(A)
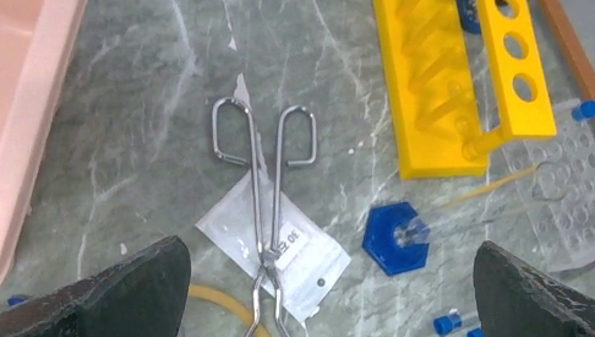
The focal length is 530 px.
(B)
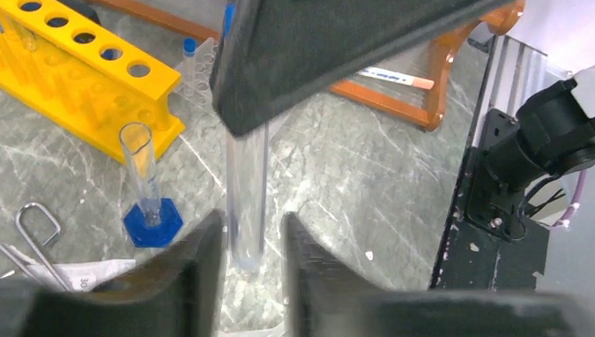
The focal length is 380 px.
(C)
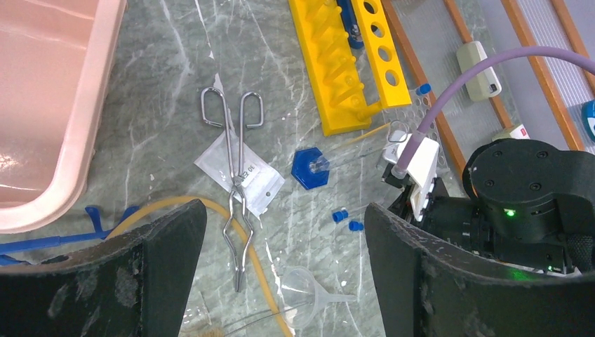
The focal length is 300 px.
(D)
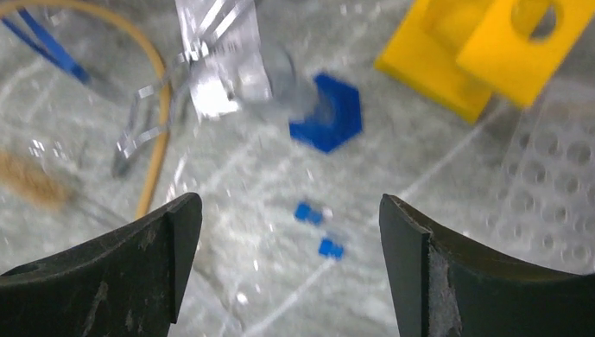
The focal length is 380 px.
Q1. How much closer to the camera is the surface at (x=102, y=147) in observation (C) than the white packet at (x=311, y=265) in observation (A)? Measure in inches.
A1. 2.3

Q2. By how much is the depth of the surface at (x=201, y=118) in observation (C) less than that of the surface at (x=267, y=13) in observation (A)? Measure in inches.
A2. 2.5

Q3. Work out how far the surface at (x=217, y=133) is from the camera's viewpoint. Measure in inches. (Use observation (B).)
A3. 17.4

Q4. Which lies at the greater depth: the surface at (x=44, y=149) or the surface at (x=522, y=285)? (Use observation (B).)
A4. surface at (x=522, y=285)

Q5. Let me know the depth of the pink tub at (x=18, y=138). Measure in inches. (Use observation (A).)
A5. 7.7

